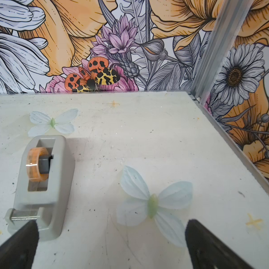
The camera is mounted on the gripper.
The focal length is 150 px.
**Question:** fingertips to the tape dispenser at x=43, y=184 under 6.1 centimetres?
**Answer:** Nope

